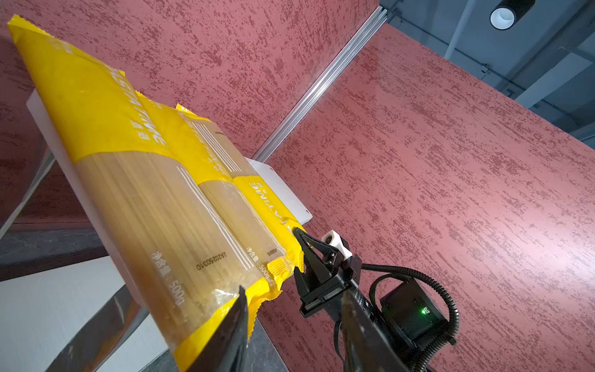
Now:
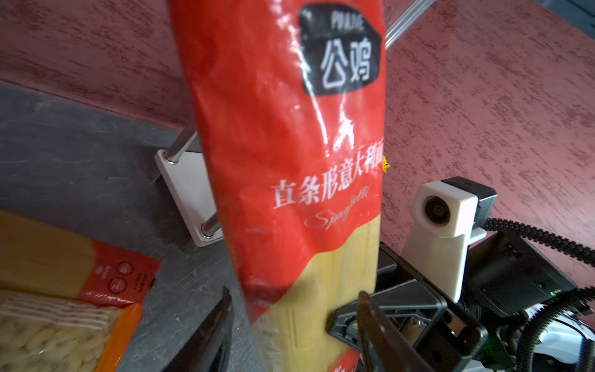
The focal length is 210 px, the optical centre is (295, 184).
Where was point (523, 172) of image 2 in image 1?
[467, 224]
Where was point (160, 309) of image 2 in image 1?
out of view
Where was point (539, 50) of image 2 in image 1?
[456, 101]
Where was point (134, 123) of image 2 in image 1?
out of view
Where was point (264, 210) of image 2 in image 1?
moved
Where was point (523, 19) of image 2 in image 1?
[436, 73]
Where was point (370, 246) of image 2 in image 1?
moved
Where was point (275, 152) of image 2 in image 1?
moved
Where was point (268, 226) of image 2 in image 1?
moved
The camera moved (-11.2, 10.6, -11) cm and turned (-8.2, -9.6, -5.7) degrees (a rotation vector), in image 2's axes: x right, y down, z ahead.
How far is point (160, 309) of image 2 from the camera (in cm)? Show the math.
Same point in image 1: out of view, so can't triangulate
Depth by eye ≈ 31.7 cm
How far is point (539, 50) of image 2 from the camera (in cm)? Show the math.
Same point in image 1: (456, 101)
Lens distortion: small, but non-square pixels can throw off triangulation
Depth by eye ≈ 58.9 cm
